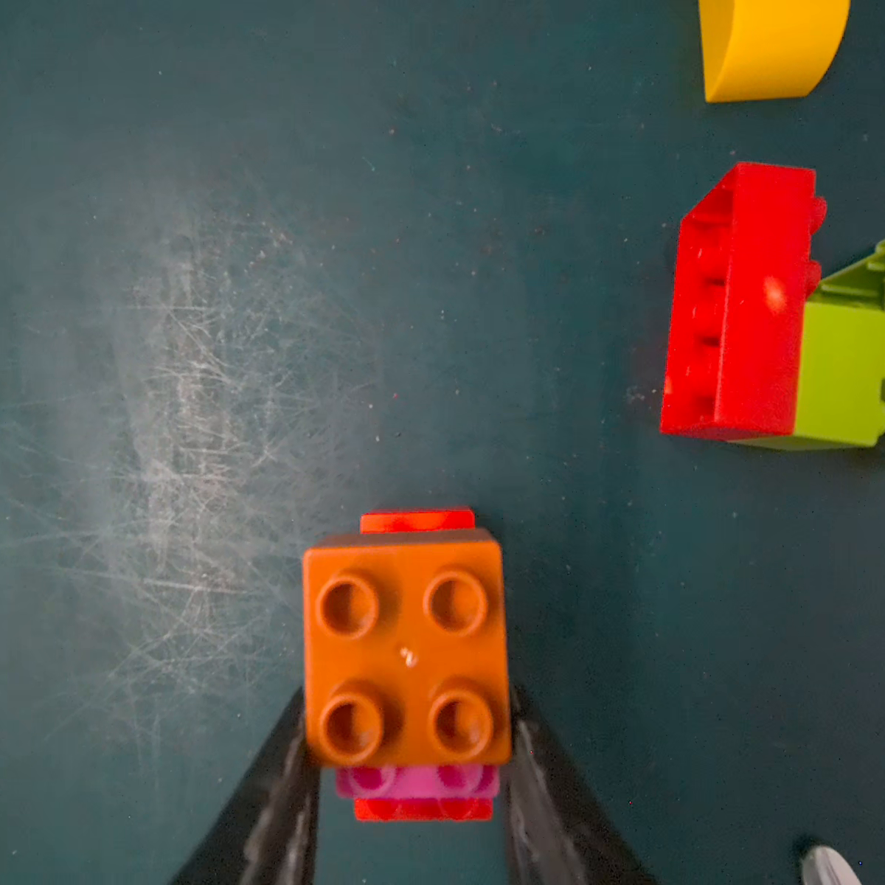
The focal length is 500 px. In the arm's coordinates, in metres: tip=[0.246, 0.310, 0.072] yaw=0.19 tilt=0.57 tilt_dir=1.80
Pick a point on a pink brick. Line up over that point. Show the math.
Pink brick: at (415, 781)
Where the gripper would land: (398, 717)
Error right in the image ~ 0.003 m
Error up in the image ~ -0.008 m
Image right, in the arm's axes = (cos(yaw), sin(yaw)) = (cos(0.19), sin(0.19)) = (0.982, 0.189)
Image up, in the arm's axes = (-sin(yaw), cos(yaw)) = (-0.189, 0.982)
Move = error right * image right + error up * image up = 0.003 * (0.982, 0.189) + (-0.008) * (-0.189, 0.982) = (0.004, -0.007) m
Target = tip + move = (0.246, 0.310) + (0.004, -0.007) = (0.250, 0.303) m
Distance to move = sqrt(0.004**2 + (-0.007)**2) = 0.008 m
Lined up to begin with (within 0.02 m)? 0.008 < 0.02, so yes
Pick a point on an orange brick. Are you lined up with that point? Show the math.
Orange brick: at (406, 650)
Where the gripper would land: (398, 717)
Error right in the image ~ 0.001 m
Error up in the image ~ 0.017 m
Image right, in the arm's axes = (cos(yaw), sin(yaw)) = (cos(0.19), sin(0.19)) = (0.982, 0.189)
Image up, in the arm's axes = (-sin(yaw), cos(yaw)) = (-0.189, 0.982)
Move = error right * image right + error up * image up = 0.001 * (0.982, 0.189) + 0.017 * (-0.189, 0.982) = (-0.002, 0.017) m
Target = tip + move = (0.246, 0.310) + (-0.002, 0.017) = (0.244, 0.327) m
Distance to move = sqrt((-0.002)**2 + 0.017**2) = 0.017 m
Lined up (within 0.02 m)? 0.017 < 0.02, so yes
